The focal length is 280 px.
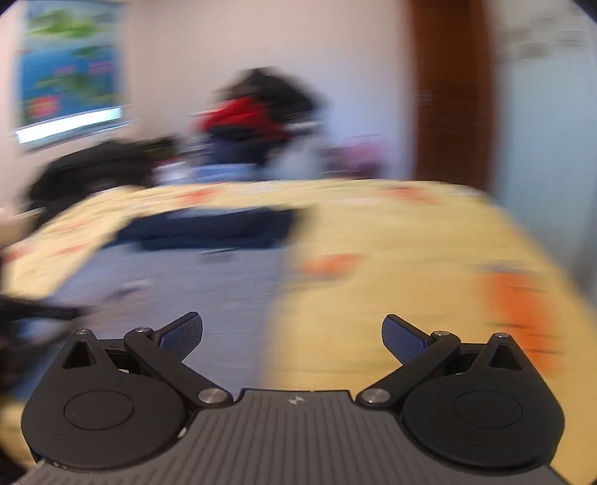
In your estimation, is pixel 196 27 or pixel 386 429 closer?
pixel 386 429

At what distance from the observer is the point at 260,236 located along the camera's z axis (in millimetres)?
492

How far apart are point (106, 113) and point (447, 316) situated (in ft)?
10.020

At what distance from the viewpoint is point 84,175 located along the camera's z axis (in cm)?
87.8

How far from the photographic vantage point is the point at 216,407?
0.053 meters

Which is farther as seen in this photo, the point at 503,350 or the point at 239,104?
the point at 239,104

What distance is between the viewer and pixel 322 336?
27.4cm

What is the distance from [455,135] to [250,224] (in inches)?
90.00

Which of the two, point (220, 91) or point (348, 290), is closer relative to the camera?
point (348, 290)

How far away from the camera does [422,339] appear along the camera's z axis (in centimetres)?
9.0

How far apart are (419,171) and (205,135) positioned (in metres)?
1.827

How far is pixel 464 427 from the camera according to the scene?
4.0cm

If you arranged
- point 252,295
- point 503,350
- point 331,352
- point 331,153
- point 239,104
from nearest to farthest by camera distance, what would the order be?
point 503,350, point 331,352, point 252,295, point 239,104, point 331,153

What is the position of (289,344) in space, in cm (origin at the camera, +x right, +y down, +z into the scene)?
(-0.6, 9.4, 26.4)

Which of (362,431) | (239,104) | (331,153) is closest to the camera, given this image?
(362,431)

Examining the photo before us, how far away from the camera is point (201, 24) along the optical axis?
2.102 m

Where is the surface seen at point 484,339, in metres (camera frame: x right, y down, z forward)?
(0.203, 0.096, 0.238)

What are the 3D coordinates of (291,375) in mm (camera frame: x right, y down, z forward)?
(-3, 112, 229)

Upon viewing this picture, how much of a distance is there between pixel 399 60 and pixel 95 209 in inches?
95.51

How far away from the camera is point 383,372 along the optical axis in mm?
226

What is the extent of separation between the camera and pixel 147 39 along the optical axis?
216.1cm

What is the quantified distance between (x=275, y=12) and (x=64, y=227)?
8.447ft

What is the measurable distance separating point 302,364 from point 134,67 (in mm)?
3329
